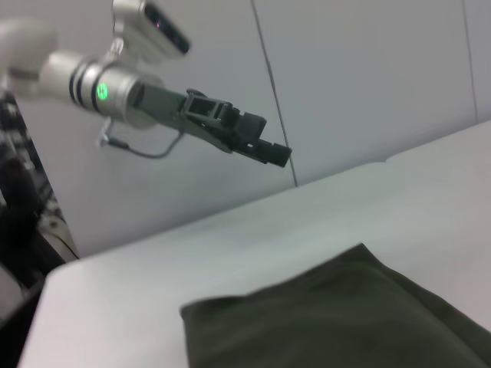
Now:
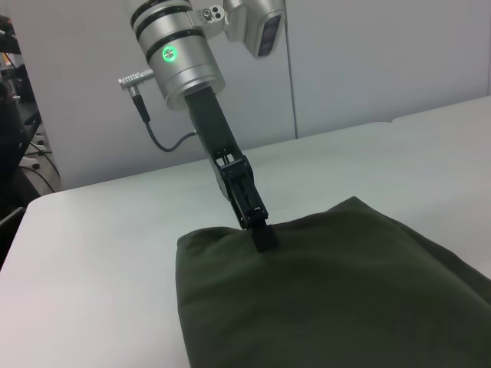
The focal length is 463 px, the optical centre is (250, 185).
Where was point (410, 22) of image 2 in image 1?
[391, 65]
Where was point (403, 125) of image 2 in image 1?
[396, 163]
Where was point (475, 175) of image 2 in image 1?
[466, 213]
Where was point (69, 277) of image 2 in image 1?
[90, 354]
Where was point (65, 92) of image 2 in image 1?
[74, 169]
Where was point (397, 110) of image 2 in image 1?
[390, 147]
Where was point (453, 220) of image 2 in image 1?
[445, 264]
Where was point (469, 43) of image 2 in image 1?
[452, 76]
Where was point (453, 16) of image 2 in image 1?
[432, 54]
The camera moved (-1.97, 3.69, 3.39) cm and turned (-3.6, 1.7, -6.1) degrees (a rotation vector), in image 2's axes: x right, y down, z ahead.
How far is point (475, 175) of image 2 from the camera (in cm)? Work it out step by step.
Same point in image 1: (466, 213)
Lens distortion: small
With the camera's turn undone = (466, 213) rotated by (3.6, -1.7, 6.1) degrees = (446, 205)
Parallax in y = 205 − 175 = 30 px
Pixels from centre = 205 − 185 = 20 px
Depth = (focal length × move down − pixels from centre × move ahead) ÷ parallax = (463 × 3.69 − 20 × 3.39) ÷ 30 = (1708.47 − 67.8) ÷ 30 = 1640.67 ÷ 30 = 54.7 cm
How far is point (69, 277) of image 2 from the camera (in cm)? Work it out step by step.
Same point in image 1: (90, 354)
Lens distortion: small
With the camera's turn undone = (90, 354) rotated by (3.6, -1.7, 6.1) degrees = (62, 305)
Parallax in y = 305 − 277 = 28 px
Pixels from centre = 305 − 185 = 120 px
Depth = (focal length × move down − pixels from centre × move ahead) ÷ parallax = (463 × 3.69 − 120 × 3.39) ÷ 28 = (1708.47 − 406.8) ÷ 28 = 1301.67 ÷ 28 = 46.5 cm
